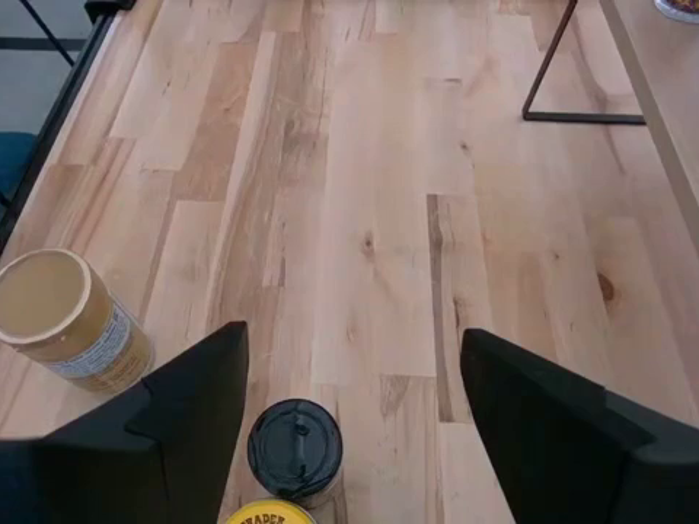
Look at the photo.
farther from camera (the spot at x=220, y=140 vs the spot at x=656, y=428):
spot at x=220, y=140
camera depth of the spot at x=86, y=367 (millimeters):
268
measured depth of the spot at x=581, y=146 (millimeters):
461
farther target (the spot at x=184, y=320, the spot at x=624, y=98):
spot at x=624, y=98
